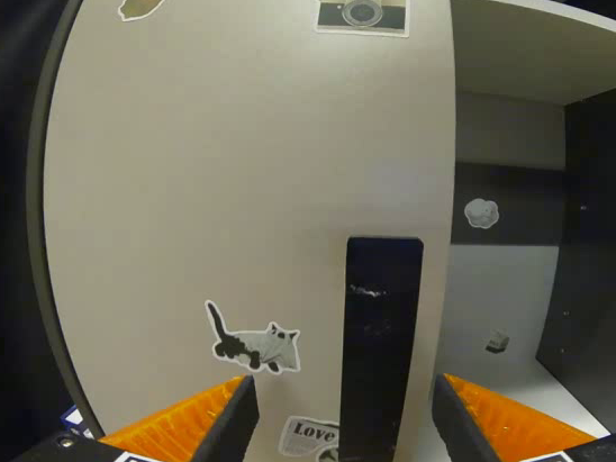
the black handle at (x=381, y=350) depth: 0.139 metres
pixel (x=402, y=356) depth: 0.138 metres
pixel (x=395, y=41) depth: 0.149 metres
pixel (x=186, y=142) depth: 0.173 metres
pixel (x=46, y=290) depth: 0.202 metres
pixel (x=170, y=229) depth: 0.181 metres
